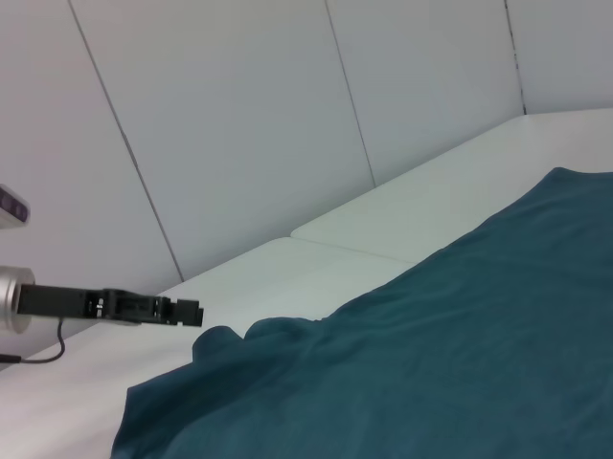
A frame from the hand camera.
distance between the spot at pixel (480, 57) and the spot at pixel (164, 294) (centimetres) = 75.3
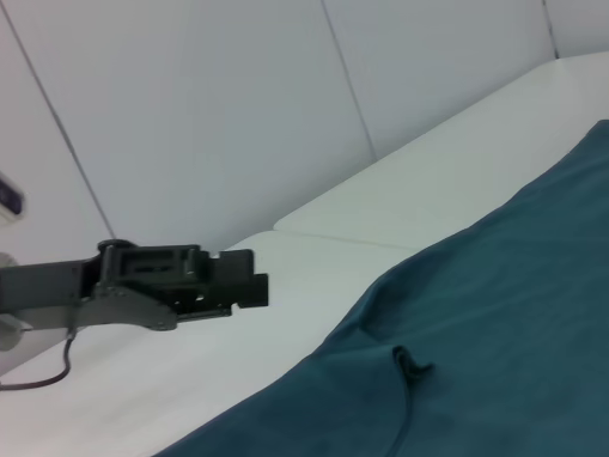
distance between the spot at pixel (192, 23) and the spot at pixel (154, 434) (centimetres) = 54.1
